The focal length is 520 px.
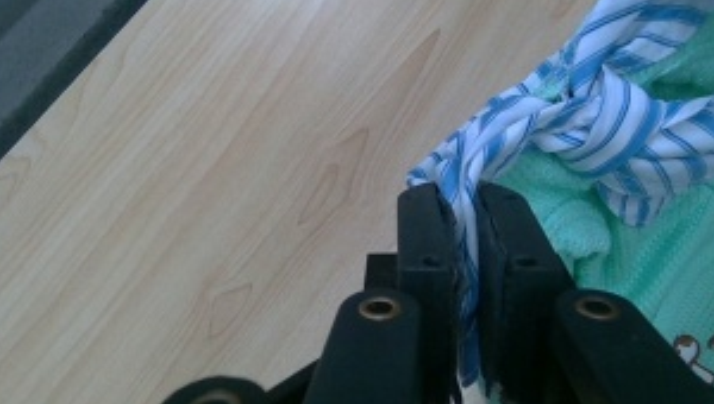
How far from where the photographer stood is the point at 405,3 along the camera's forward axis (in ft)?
0.967

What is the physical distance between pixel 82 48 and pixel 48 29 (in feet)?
0.376

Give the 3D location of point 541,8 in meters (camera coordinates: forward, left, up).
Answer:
(0.272, -0.101, 0.106)

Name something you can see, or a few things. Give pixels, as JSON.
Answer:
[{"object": "blue-white striped tie", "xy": [598, 120]}]

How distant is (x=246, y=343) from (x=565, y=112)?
19.6cm

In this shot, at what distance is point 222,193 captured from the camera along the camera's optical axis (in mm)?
278

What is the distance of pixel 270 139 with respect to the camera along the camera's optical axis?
283 mm

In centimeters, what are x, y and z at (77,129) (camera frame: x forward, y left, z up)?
(31.7, 16.4, 4.3)

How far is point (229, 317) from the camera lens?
9.95 inches

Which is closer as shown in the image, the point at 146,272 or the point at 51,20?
the point at 146,272

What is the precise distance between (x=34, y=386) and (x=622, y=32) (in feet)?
0.970

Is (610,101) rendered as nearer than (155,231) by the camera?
Yes

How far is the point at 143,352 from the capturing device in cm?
25.7

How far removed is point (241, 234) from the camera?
0.267 metres

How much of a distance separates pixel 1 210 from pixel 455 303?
1.030 feet

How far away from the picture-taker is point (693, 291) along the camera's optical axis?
0.650 feet

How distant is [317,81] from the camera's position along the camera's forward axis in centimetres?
28.9

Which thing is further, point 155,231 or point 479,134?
point 155,231
